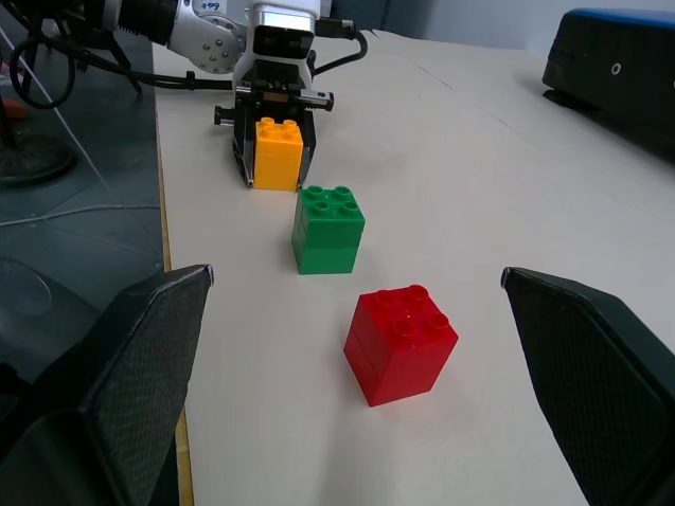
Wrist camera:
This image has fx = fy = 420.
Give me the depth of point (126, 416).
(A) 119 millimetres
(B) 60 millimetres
B
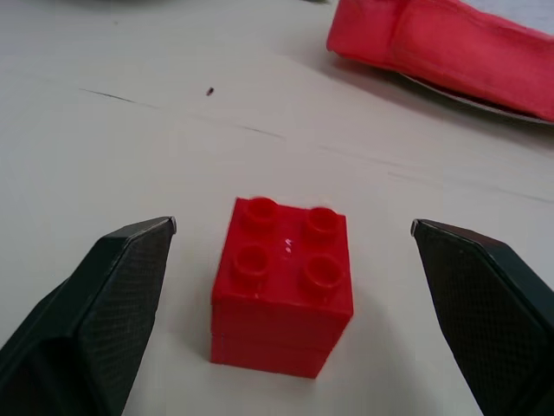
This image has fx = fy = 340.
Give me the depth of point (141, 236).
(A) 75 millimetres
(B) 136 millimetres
A
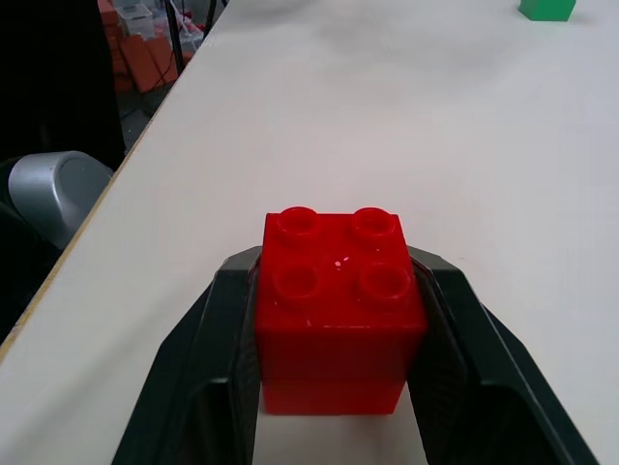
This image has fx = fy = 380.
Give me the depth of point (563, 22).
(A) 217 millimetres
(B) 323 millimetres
B
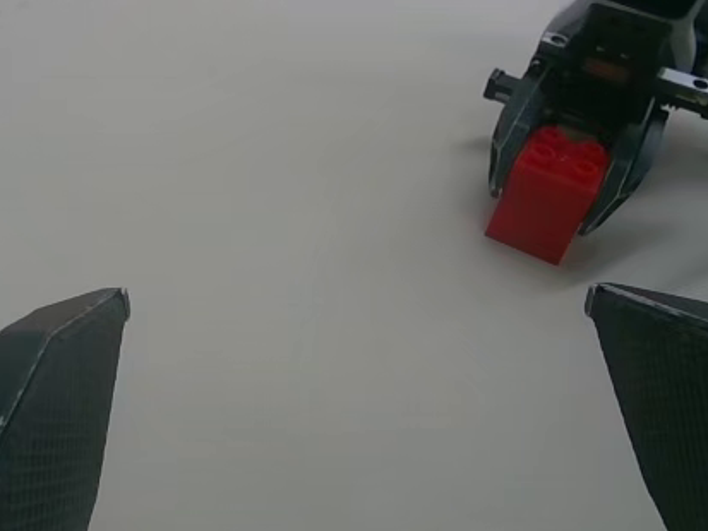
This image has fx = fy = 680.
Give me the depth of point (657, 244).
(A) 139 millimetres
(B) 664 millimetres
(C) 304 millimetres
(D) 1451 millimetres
C
